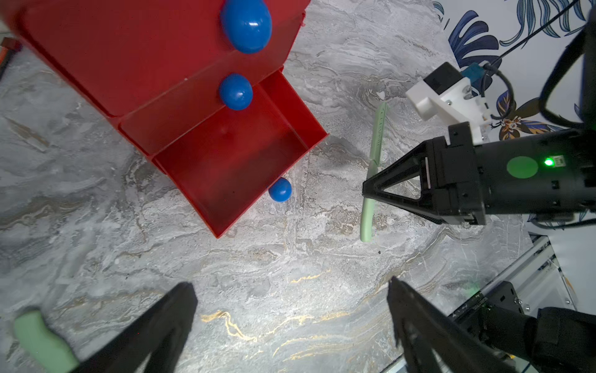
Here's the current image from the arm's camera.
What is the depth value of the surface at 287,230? 302 mm
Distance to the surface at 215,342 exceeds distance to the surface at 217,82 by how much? 65 mm
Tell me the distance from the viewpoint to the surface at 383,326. 320 mm
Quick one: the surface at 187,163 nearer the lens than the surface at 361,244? Yes
